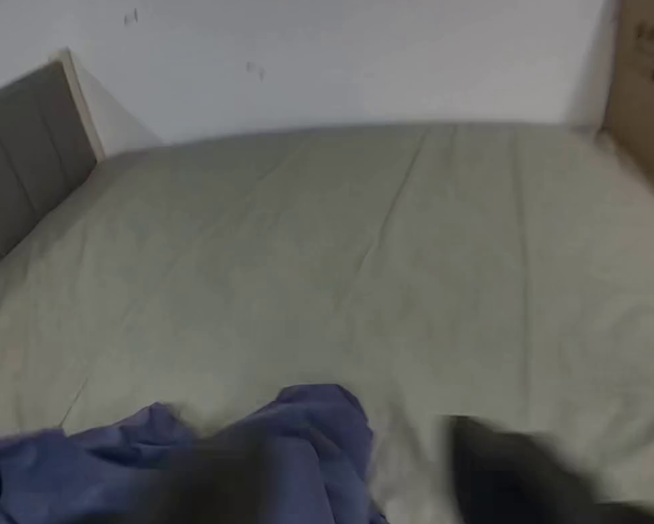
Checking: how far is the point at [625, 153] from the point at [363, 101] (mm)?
It comes to 657 millimetres.
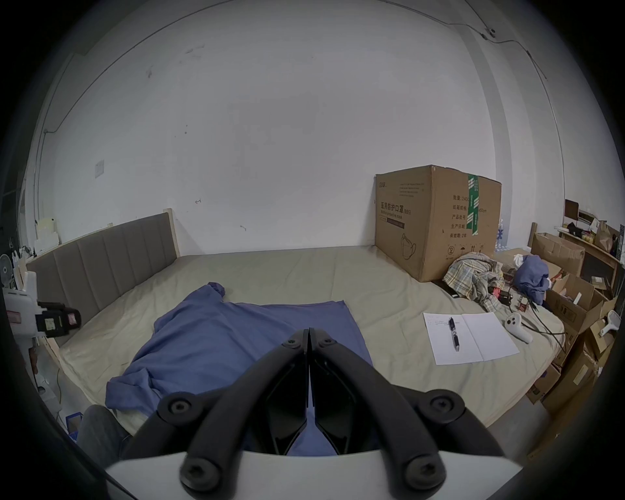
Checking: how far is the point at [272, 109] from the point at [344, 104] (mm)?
It comes to 479 millimetres.
